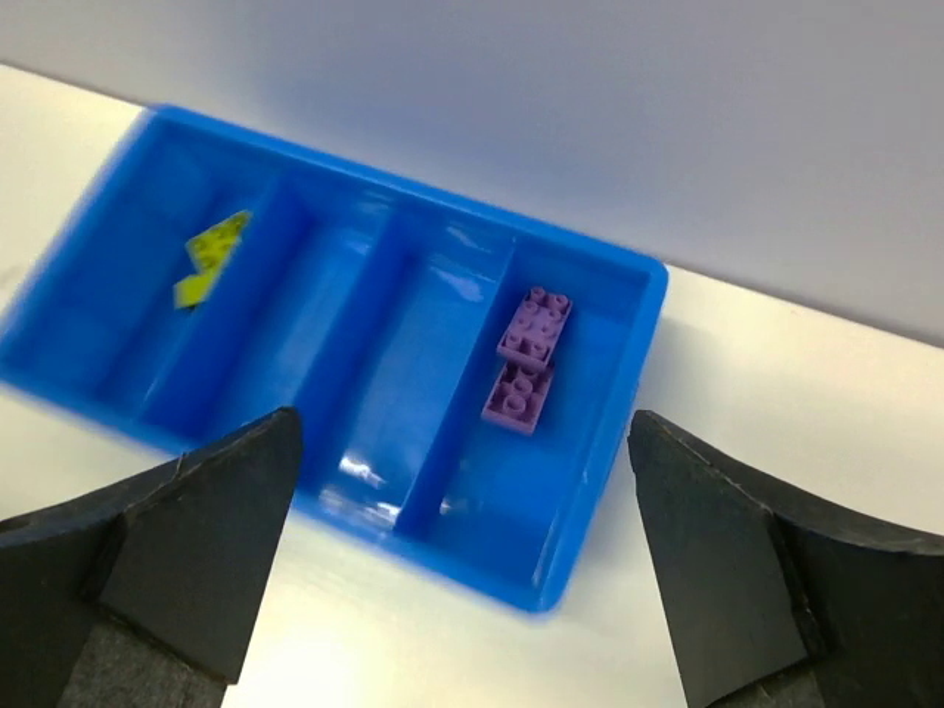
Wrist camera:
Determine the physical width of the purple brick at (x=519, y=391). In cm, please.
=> 3
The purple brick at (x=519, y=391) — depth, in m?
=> 0.35
